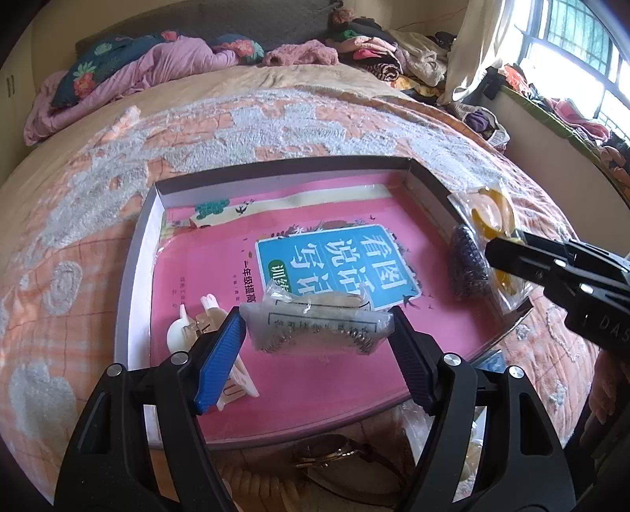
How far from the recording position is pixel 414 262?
20.7cm

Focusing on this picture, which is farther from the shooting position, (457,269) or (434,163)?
(434,163)

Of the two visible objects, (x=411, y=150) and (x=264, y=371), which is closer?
(x=264, y=371)

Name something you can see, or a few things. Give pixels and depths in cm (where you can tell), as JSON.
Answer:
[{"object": "beaded bracelet", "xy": [319, 325]}, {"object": "shallow tray", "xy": [136, 271], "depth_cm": 14.6}, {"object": "pink booklet", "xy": [221, 275], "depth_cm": 17.9}]

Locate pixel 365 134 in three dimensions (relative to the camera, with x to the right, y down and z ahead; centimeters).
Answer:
(9.1, -20.8, 39.3)

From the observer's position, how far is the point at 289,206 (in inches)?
9.47

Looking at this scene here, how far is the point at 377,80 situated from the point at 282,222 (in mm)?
986

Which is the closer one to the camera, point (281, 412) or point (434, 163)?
point (281, 412)

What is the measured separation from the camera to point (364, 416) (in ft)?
0.318

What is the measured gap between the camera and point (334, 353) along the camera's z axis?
106 mm

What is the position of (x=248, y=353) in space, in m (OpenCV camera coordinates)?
(-0.043, 0.067, 0.144)

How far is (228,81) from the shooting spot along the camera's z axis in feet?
2.268

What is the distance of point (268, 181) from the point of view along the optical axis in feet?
0.798

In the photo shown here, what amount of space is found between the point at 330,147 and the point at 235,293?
0.857 feet

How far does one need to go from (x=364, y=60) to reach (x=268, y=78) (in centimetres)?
86.5

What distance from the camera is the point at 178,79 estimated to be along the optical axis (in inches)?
33.18

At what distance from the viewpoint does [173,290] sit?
0.166 m

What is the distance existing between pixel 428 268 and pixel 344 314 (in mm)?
137
